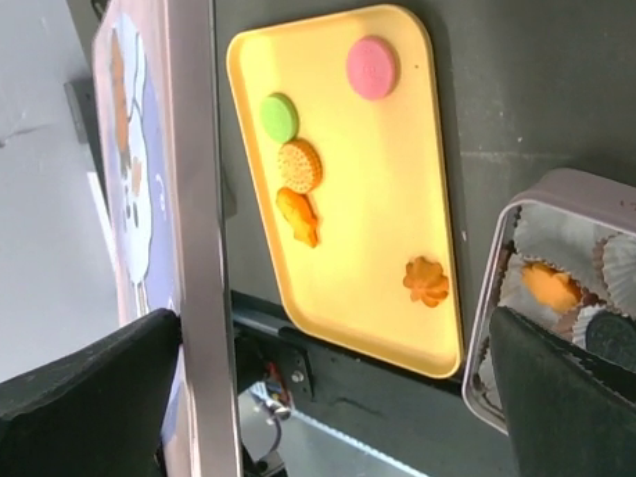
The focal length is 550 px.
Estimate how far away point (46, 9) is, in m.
0.738
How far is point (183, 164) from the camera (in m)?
0.130
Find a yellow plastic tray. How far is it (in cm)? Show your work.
Pixel: (380, 204)
Opposite edges: (320, 17), (390, 362)
Size in pixels = √((390 − 320)² + (362 − 17)²) = 352 px
Physical size ≈ 30.9 cm
Depth = focal length × physical size / size in pixels = 550 × 30.9 / 352 = 48.3 cm
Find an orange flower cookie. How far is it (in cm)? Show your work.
Pixel: (426, 280)
Opposite edges: (406, 275), (447, 290)
Size in pixels = √((447 − 406)² + (290 − 275)²) = 44 px
Physical size ≈ 3.7 cm
Depth = focal length × physical size / size in pixels = 550 × 3.7 / 44 = 46.2 cm
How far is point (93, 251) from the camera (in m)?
0.837
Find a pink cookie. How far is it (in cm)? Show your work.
Pixel: (370, 57)
Opposite edges: (372, 36), (372, 99)
Size in pixels = 99 − 36 = 63 px
Physical size ≈ 4.4 cm
Depth = focal length × physical size / size in pixels = 550 × 4.4 / 63 = 38.4 cm
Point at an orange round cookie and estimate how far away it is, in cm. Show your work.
Pixel: (299, 165)
Opposite edges: (291, 140), (308, 191)
Size in pixels = √((308 − 291)² + (191 − 140)²) = 54 px
Physical size ≈ 4.8 cm
Depth = focal length × physical size / size in pixels = 550 × 4.8 / 54 = 48.9 cm
